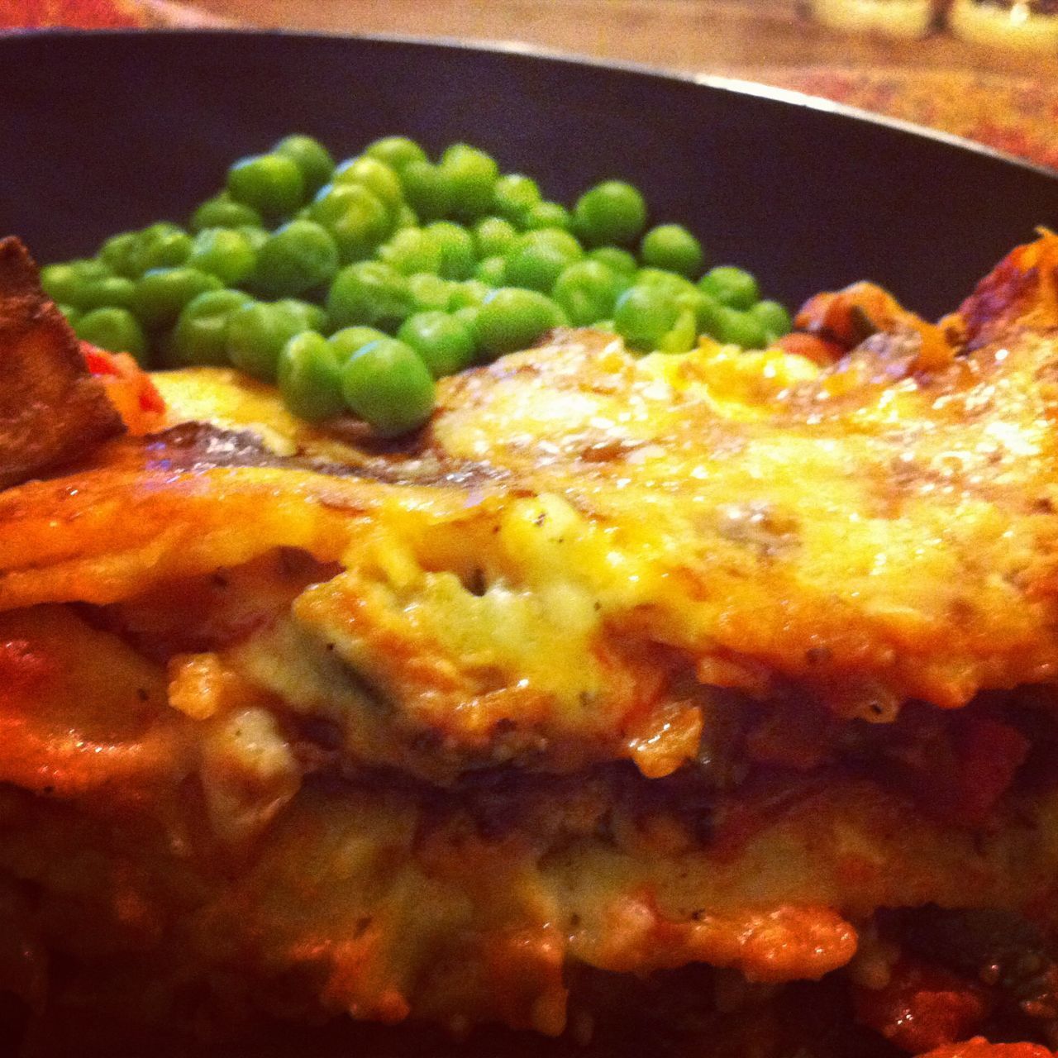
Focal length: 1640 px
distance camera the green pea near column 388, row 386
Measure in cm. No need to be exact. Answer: 15
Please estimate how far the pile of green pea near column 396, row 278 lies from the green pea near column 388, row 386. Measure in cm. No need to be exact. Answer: 3
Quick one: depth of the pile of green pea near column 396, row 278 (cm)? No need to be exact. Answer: 17
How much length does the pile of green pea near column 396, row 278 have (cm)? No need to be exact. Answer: 8
